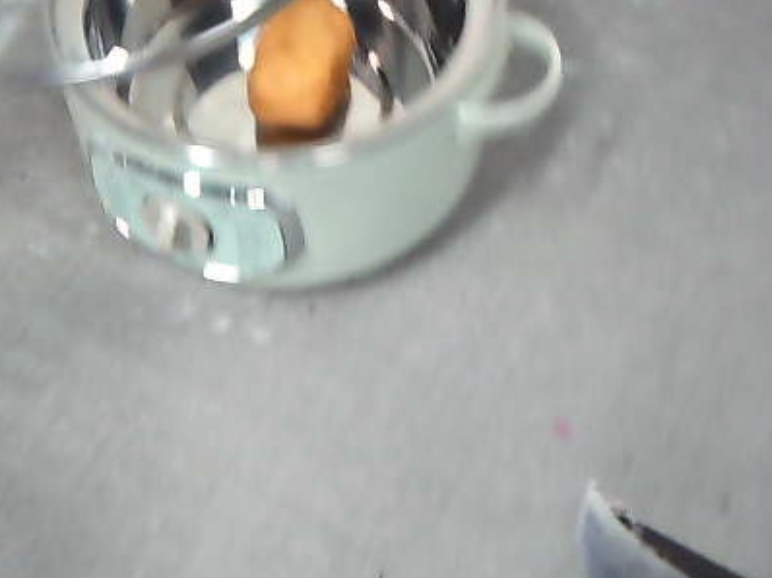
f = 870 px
How far must the jaws travel forward to reach the level of the orange-brown potato? Measure in mm. No need to be exact. Don't use digits.
three hundred ninety-two millimetres
What vertical offset, in the gripper frame, lies between the orange-brown potato and the gripper's approach axis? Measure in mm. No need to be exact. Don't use digits.
fifty-three millimetres up
